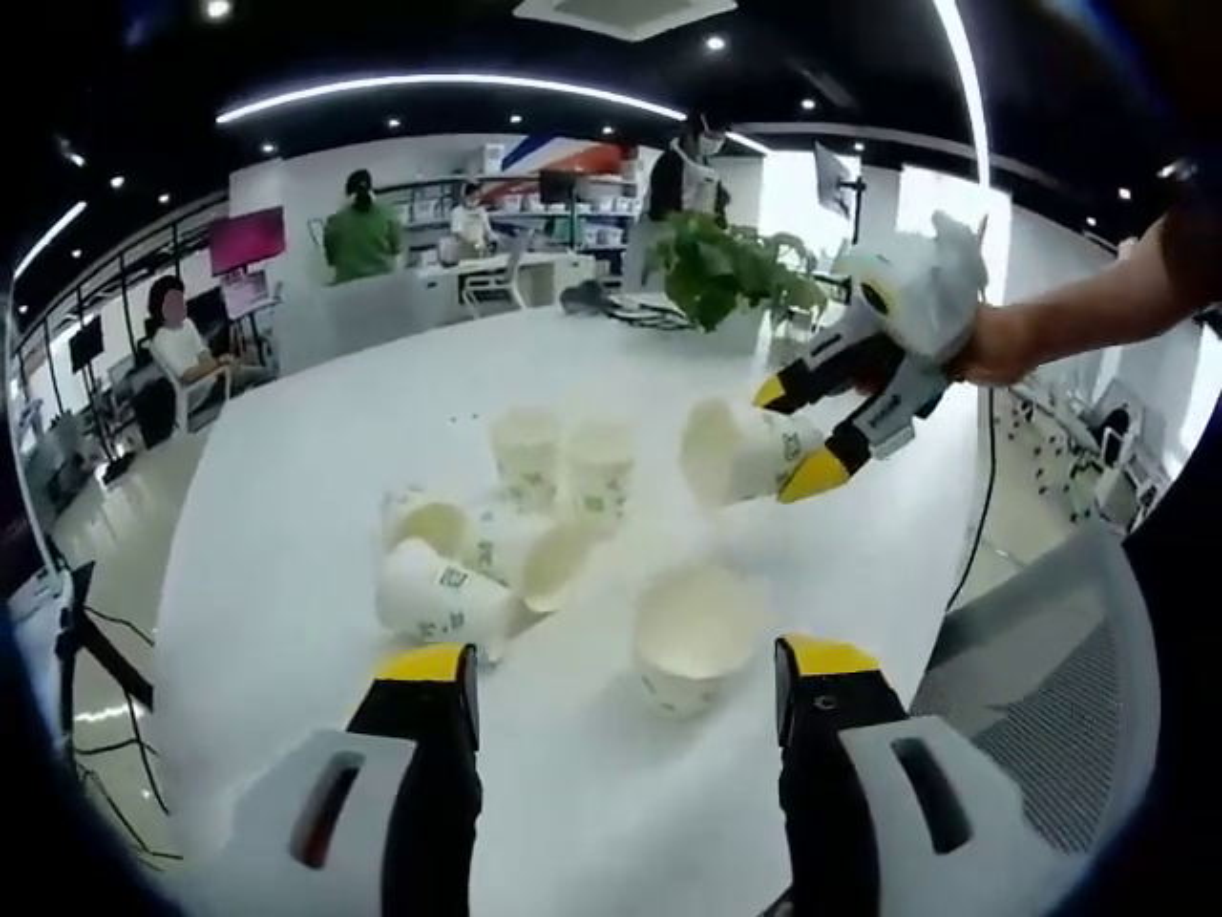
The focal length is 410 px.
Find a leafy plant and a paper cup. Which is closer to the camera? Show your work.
Leafy plant: at (722, 268), depth ≈ 67.8 cm
Paper cup: at (739, 449), depth ≈ 22.5 cm
Comparison: 22.5 < 67.8
Closer to the camera: paper cup
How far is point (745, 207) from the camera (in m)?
4.688
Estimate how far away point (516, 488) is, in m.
0.365
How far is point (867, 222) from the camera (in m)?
3.658
